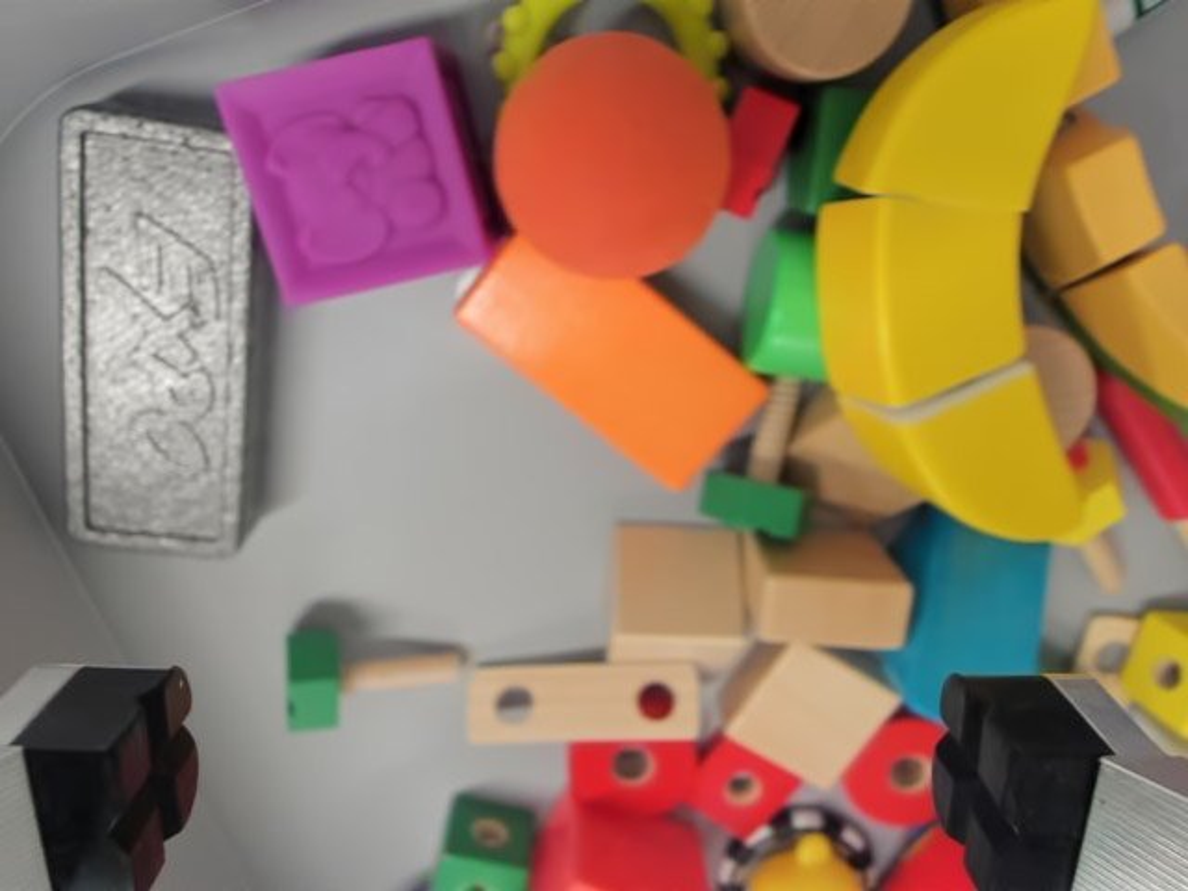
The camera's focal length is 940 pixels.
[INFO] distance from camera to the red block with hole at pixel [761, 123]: 10 inches
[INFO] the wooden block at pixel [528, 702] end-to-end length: 3 inches
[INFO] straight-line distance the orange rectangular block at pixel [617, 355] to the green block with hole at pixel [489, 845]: 7 inches
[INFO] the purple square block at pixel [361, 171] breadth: 2 inches
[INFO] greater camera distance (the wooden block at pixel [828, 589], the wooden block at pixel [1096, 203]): the wooden block at pixel [828, 589]
